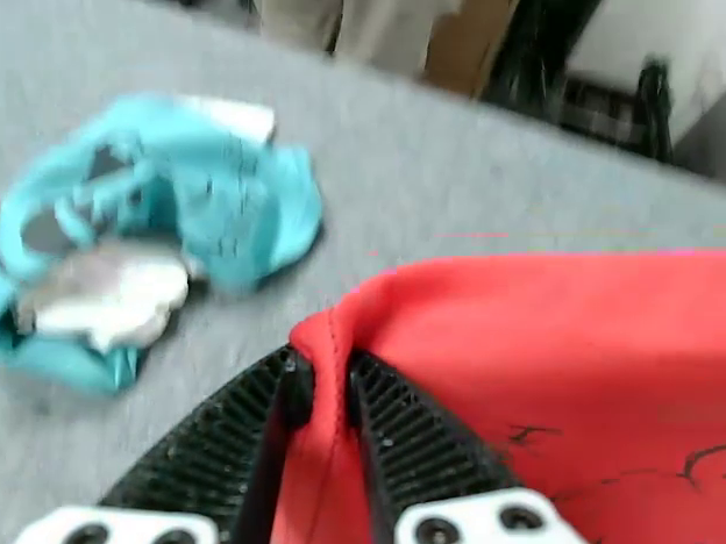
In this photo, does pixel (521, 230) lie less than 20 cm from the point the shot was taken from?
No.
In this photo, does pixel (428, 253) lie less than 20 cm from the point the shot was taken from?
No.
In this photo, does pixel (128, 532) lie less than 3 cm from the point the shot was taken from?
No.
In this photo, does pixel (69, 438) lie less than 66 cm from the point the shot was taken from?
Yes.
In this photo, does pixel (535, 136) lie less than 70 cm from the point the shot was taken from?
Yes.
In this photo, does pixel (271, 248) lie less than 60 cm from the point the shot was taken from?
Yes.
